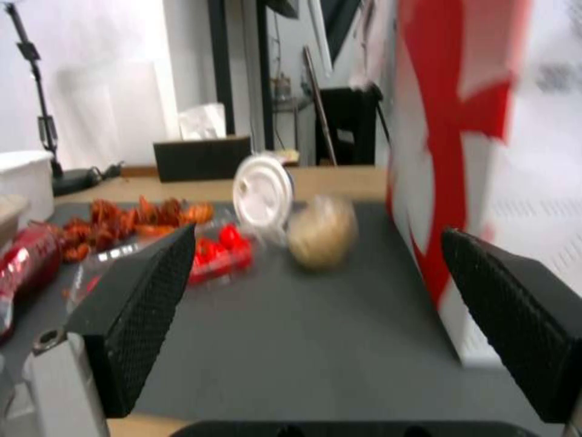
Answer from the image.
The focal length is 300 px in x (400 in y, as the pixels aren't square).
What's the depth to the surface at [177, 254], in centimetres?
10.1

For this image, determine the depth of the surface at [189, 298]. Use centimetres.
33.2

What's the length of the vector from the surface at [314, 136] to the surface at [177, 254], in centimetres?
274.9

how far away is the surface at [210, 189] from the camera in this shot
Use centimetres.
68.2

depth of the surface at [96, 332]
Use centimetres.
6.5

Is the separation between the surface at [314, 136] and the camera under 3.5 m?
Yep

